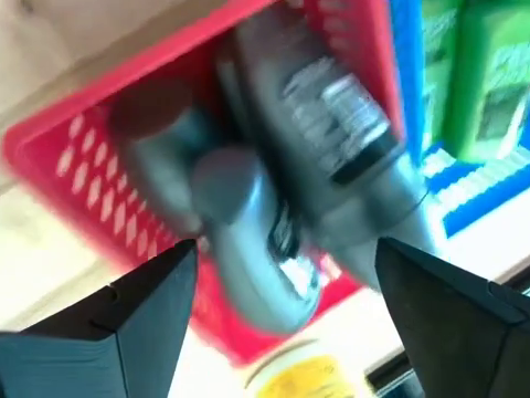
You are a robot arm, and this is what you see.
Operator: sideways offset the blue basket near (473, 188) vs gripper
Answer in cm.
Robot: The off-center distance of the blue basket near (473, 188) from the gripper centerline is 11.1 cm to the right.
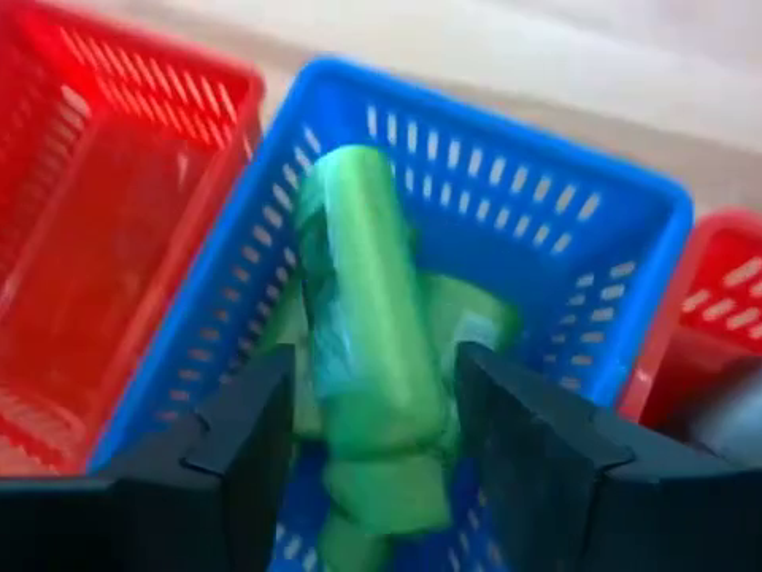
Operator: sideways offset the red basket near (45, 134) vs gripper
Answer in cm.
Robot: The off-center distance of the red basket near (45, 134) from the gripper centerline is 13.4 cm to the left.
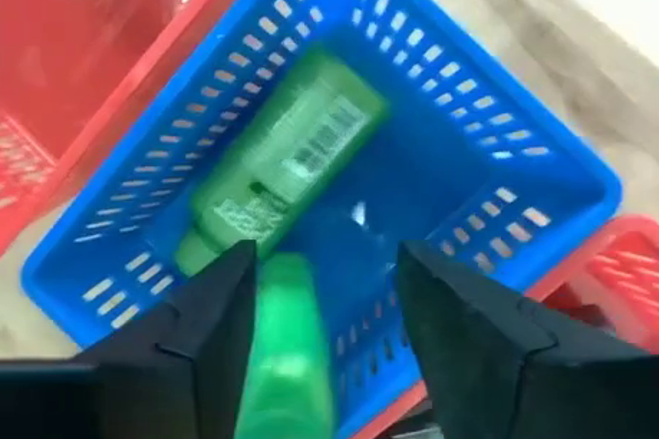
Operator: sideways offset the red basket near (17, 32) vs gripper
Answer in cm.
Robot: The off-center distance of the red basket near (17, 32) from the gripper centerline is 13.1 cm to the left.
